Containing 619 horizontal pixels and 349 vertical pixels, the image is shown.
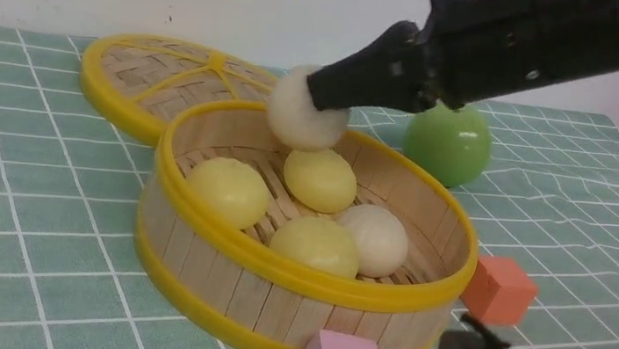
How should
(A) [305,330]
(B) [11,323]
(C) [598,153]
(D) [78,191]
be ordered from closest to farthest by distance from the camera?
(B) [11,323] < (A) [305,330] < (D) [78,191] < (C) [598,153]

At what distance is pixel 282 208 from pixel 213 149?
69 millimetres

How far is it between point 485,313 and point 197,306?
223 mm

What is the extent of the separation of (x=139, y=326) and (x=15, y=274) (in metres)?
0.075

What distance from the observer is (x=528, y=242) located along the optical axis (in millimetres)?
726

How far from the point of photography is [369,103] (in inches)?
19.38

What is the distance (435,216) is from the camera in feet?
1.936

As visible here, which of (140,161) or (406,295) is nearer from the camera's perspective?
(406,295)

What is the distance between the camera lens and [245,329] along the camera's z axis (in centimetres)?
44.7

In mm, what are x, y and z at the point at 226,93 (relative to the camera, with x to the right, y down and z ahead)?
(-75, -74, 718)

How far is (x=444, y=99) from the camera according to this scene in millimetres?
463

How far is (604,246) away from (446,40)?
1.379ft

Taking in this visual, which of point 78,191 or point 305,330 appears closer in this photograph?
point 305,330

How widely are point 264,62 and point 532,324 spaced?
42.0 centimetres

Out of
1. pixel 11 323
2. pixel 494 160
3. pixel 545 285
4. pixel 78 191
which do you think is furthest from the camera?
pixel 494 160

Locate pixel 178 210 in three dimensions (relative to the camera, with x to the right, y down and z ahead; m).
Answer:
(-0.075, 0.021, 0.451)

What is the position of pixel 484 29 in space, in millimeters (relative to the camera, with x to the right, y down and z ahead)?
(94, -78, 438)

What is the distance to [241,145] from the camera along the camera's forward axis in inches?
23.74

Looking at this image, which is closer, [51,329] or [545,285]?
[51,329]

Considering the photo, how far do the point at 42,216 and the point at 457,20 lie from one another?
274 millimetres

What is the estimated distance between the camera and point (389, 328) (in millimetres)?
454

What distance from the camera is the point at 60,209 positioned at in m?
0.500

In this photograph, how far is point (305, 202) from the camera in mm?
576
